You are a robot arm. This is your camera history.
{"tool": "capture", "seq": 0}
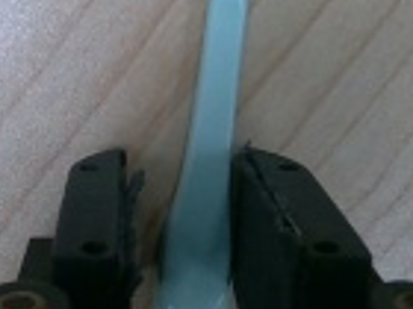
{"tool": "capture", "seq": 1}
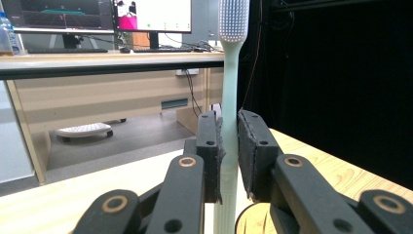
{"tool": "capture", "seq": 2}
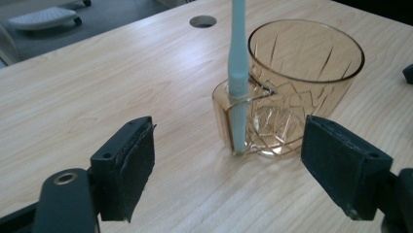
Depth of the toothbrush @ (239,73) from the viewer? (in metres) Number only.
0.123
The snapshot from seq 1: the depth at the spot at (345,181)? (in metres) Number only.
0.376
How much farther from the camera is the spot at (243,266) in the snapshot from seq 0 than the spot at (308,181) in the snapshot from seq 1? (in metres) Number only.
0.028
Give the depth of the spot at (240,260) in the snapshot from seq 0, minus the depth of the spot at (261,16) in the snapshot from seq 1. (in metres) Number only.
-1.249
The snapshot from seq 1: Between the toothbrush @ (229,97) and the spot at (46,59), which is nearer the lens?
toothbrush @ (229,97)
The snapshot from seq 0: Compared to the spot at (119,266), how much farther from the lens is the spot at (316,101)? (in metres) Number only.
0.040
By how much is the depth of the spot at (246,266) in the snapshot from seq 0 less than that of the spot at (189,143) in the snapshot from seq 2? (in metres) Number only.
0.128
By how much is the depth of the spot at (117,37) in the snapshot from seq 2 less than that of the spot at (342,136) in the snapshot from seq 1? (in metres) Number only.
0.806
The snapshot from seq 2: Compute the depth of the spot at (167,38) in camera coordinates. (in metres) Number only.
0.351
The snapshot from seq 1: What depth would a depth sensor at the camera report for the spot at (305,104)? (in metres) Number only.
1.338
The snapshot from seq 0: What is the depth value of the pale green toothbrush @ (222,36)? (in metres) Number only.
0.103
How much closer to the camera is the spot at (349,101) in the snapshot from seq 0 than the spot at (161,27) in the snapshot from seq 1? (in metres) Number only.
1.572
